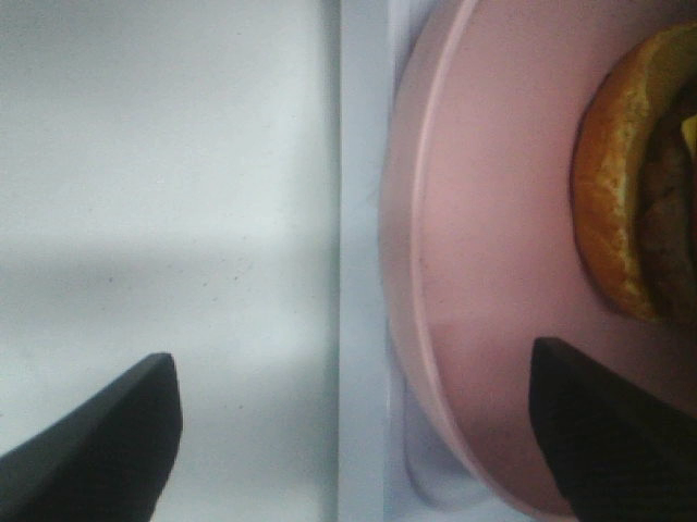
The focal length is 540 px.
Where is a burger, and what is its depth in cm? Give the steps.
Location: (633, 168)
Opposite edges: (634, 48), (634, 315)
Span in the image = 315 - 48 = 267 px
Real span ≈ 9.3 cm
Distance = focal length · real span / span in the image = 540 · 9.3 / 267 = 18.8 cm
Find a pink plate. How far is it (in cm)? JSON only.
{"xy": [485, 276], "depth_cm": 18.3}
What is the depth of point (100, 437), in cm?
8.7
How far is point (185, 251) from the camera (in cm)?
17.2
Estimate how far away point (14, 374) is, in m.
0.151
